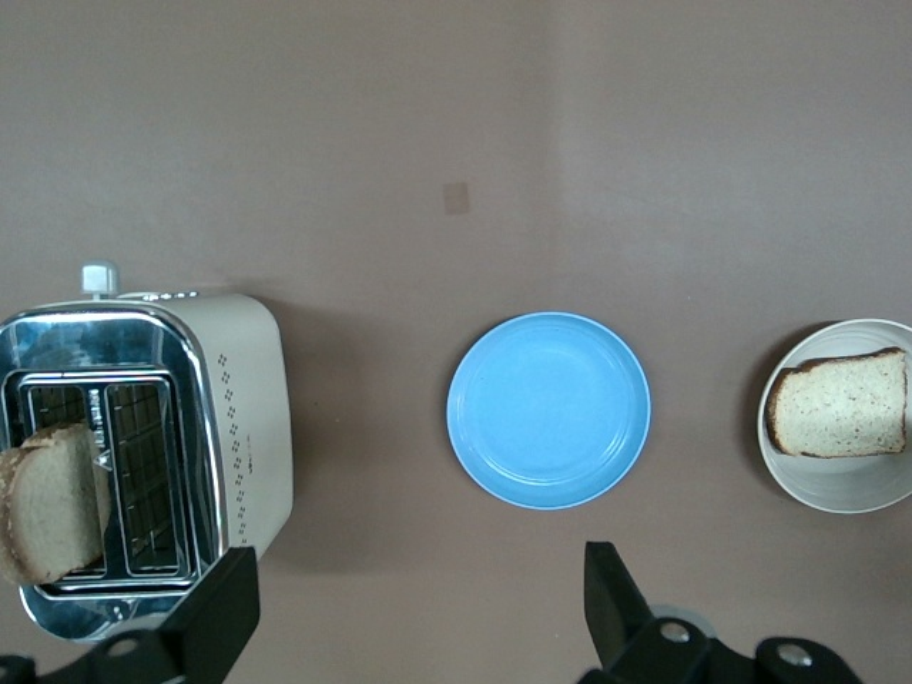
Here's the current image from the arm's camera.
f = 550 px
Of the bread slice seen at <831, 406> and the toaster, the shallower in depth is the toaster.
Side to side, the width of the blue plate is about twenty centimetres.
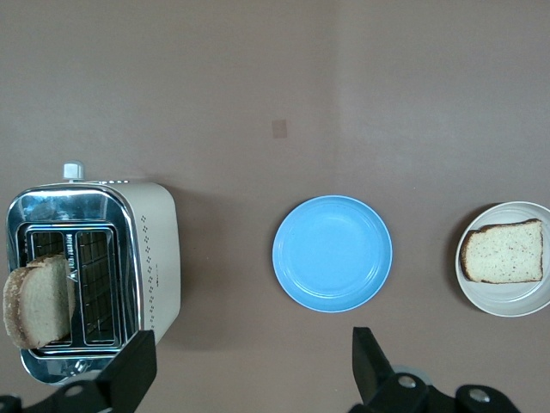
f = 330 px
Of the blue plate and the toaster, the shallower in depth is the toaster.
